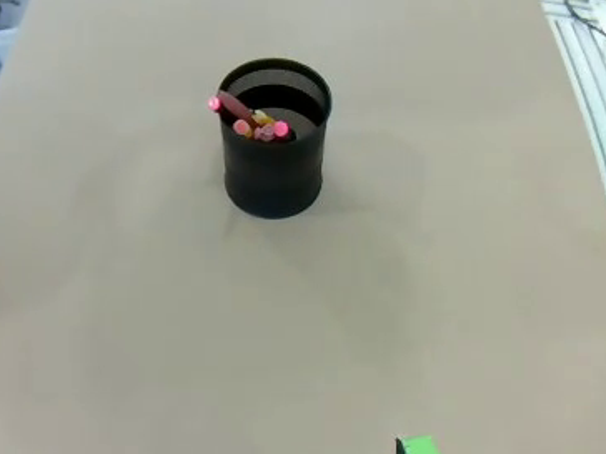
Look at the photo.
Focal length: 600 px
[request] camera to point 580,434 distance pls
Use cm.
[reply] 41.4
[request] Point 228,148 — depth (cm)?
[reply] 44.1
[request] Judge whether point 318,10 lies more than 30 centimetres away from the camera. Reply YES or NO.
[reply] YES
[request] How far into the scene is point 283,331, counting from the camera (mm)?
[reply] 445
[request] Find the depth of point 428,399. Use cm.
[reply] 42.4
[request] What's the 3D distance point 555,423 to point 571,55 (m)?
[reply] 0.591
